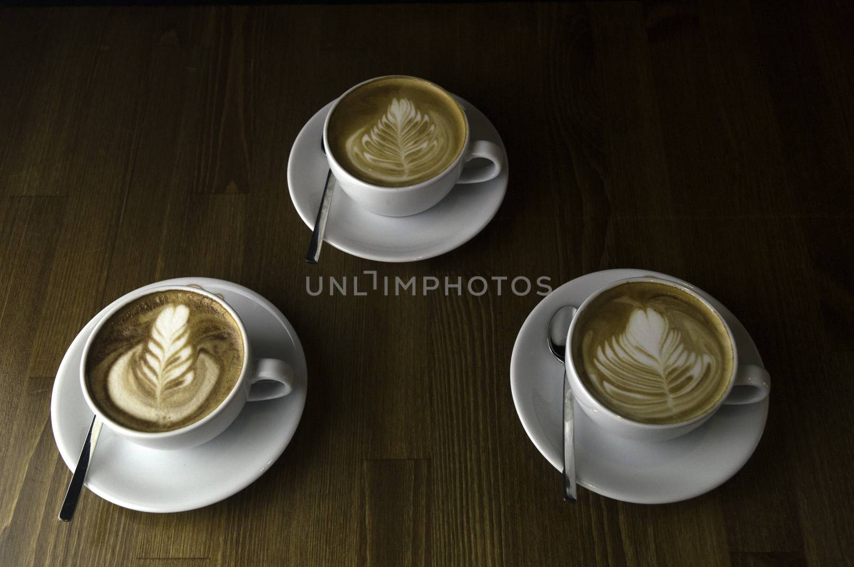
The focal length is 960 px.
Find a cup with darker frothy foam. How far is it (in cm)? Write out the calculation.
Position in the image: (174, 368)
Opposite edges: (80, 365), (292, 372)
Size in the image = √((292 − 80)² + (372 − 365)²) = 212 px
Physical size ≈ 12.7 cm
Depth = focal length × physical size / size in the image = 960 × 12.7 / 212 = 57.5 cm
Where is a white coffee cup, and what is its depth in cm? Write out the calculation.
Position in the image: (226, 413)
Opposite edges: (80, 383), (292, 384)
Size in the image = √((292 − 80)² + (384 − 383)²) = 212 px
Physical size ≈ 12.5 cm
Depth = focal length × physical size / size in the image = 960 × 12.5 / 212 = 56.6 cm
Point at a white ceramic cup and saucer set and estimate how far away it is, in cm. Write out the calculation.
Position in the image: (625, 438)
Opposite edges: (512, 359), (751, 451)
Size in the image = √((751 − 512)² + (451 − 359)²) = 256 px
Physical size ≈ 15.5 cm
Depth = focal length × physical size / size in the image = 960 × 15.5 / 256 = 58.1 cm
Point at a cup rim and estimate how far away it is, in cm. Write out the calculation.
Position in the image: (622, 417)
Opposite edges: (567, 330), (734, 380)
Size in the image = √((734 − 567)² + (380 − 330)²) = 174 px
Physical size ≈ 10.3 cm
Depth = focal length × physical size / size in the image = 960 × 10.3 / 174 = 56.8 cm
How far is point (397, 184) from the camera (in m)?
0.648
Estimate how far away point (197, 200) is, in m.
0.716
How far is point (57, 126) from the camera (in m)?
0.752
